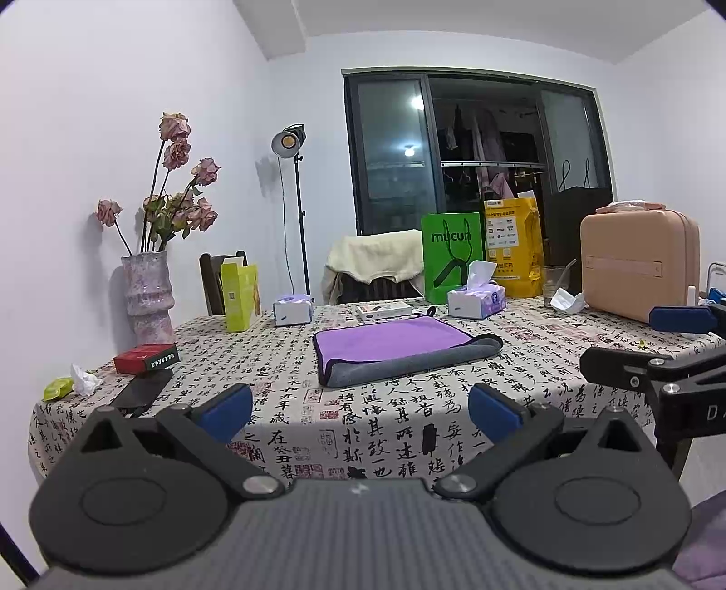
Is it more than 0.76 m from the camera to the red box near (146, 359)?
no

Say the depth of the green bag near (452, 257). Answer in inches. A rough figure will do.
around 39 in

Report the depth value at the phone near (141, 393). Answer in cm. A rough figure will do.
around 44 cm

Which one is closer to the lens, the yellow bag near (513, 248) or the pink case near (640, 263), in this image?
the pink case

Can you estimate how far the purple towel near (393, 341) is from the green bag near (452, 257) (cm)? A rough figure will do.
around 45 cm

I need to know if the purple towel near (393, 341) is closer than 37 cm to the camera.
no

